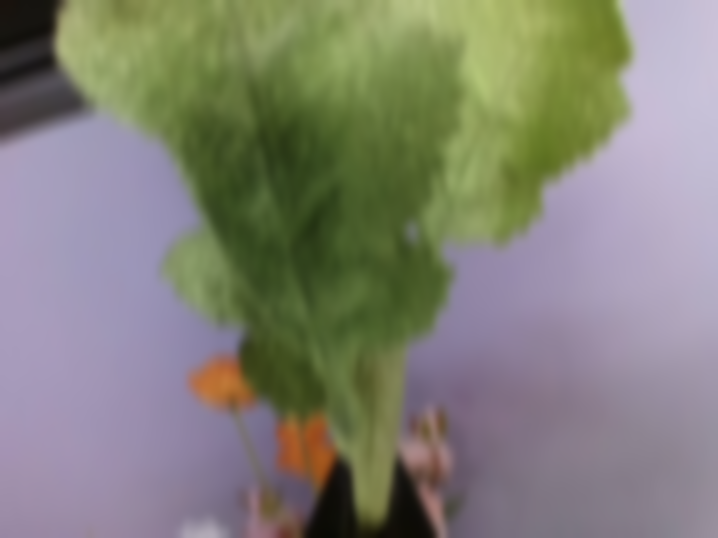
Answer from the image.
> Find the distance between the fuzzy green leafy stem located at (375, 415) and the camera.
6.4cm
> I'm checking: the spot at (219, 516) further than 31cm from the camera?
yes
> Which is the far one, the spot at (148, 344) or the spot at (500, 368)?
the spot at (148, 344)
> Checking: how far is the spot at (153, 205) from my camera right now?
53.9cm
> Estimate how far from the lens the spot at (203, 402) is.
59.2cm
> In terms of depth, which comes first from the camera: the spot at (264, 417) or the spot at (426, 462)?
the spot at (426, 462)
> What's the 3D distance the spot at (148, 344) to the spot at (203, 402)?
13.9cm
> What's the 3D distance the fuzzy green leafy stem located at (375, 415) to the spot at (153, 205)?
59.7cm
